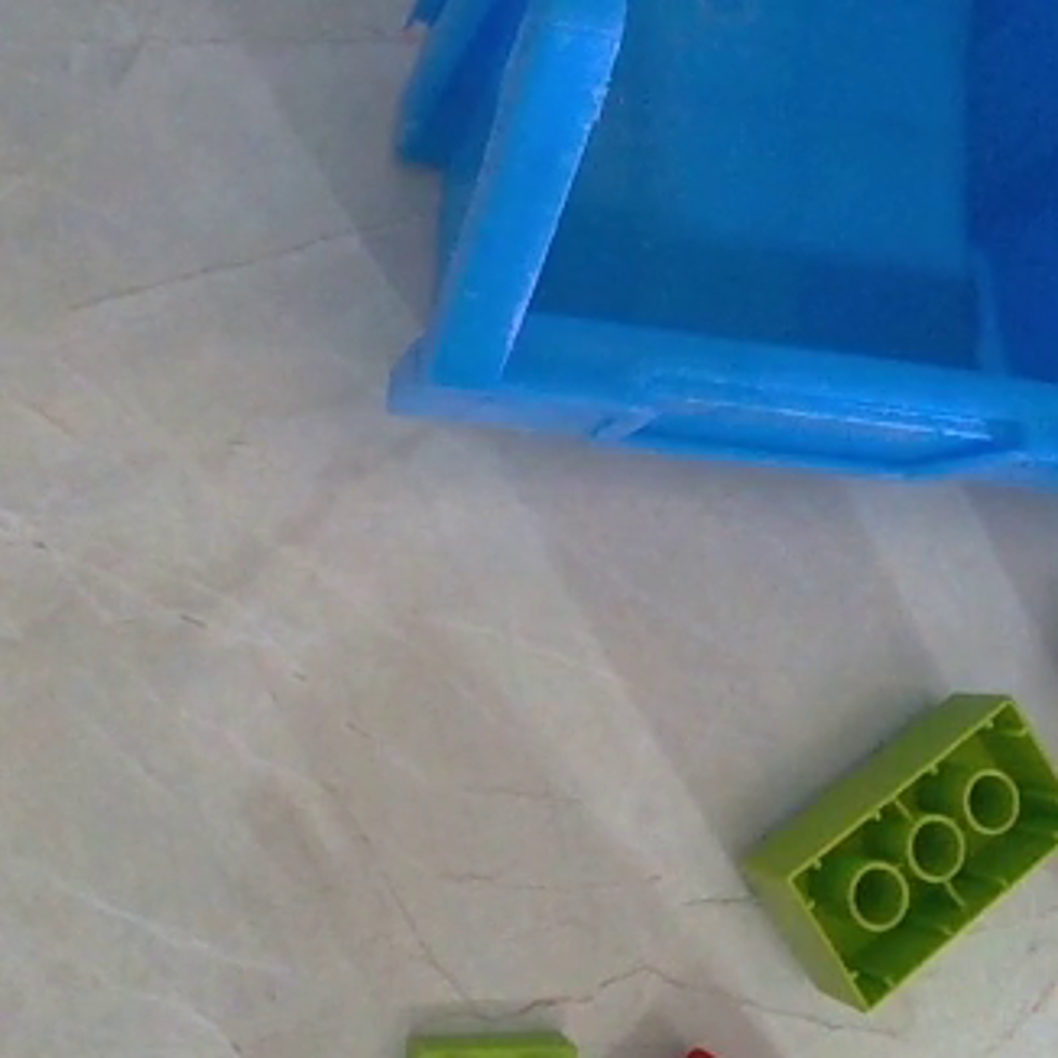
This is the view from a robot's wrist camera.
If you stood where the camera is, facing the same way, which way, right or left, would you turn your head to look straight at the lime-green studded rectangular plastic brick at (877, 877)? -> right
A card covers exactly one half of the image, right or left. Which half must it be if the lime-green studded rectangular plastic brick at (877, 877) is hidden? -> right
